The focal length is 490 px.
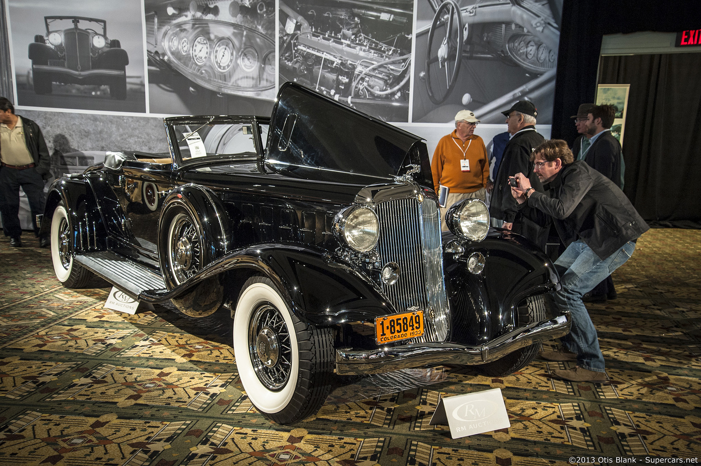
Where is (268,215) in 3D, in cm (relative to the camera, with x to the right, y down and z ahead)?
(-49, -11, 295)

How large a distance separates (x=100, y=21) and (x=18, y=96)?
1605mm

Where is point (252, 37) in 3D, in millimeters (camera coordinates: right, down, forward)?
(-1347, -2698, 6723)

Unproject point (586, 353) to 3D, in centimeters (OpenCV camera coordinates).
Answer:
(145, 74, 300)

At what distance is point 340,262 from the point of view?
2.43 meters

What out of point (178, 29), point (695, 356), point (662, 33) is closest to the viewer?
point (695, 356)

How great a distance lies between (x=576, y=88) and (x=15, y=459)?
296 inches

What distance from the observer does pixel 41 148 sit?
616 cm

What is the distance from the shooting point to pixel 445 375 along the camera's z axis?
3.02 metres

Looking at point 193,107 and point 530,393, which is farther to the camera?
point 193,107

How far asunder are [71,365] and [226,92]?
478cm

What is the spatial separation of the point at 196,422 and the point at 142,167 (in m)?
2.37

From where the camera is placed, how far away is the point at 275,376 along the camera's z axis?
2.49 meters

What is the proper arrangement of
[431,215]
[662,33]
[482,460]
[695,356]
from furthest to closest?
[662,33] → [695,356] → [431,215] → [482,460]

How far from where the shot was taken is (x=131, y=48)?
668 centimetres

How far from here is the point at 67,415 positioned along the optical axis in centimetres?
244

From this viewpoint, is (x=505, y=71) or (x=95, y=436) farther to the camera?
(x=505, y=71)

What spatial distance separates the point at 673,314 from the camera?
427 centimetres

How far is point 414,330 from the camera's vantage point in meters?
2.35

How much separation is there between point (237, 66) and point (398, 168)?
4.54 m

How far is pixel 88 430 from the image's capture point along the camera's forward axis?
7.57 feet

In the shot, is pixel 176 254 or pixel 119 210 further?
pixel 119 210

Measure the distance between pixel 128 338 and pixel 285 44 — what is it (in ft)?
15.6
